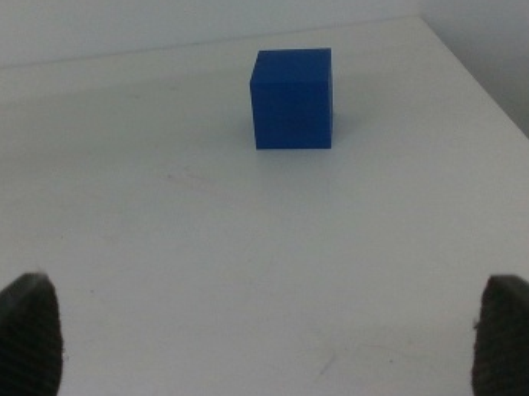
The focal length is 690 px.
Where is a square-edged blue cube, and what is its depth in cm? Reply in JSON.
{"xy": [292, 72], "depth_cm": 43.6}
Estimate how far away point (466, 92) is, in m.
0.496
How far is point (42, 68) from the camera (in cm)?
63.3
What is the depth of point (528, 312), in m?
0.099
